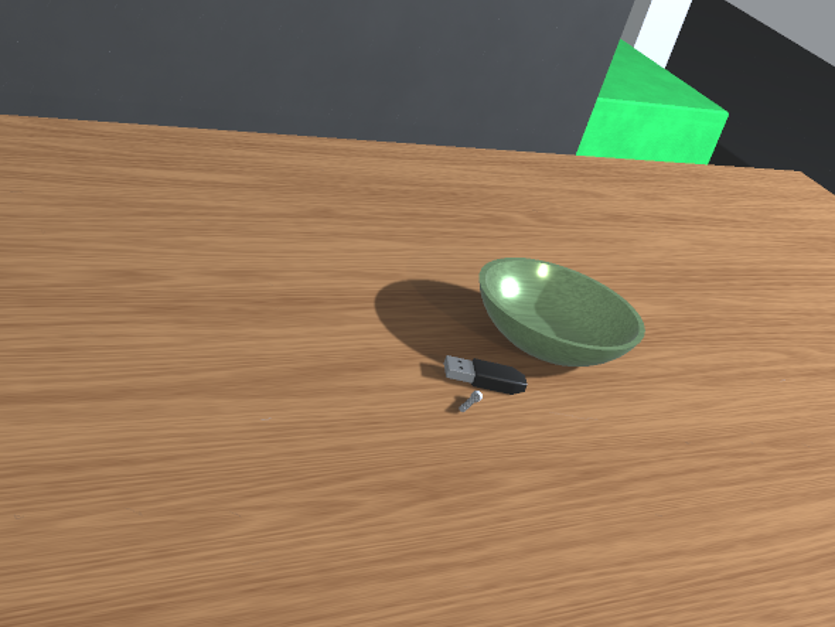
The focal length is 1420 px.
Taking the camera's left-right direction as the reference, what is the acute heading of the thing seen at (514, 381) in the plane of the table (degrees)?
~5°
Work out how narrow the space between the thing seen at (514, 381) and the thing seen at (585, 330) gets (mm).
~16mm
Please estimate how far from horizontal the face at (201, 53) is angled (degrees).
~90°
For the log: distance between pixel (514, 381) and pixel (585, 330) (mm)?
~84mm
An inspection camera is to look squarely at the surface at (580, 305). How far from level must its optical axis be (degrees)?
~40°
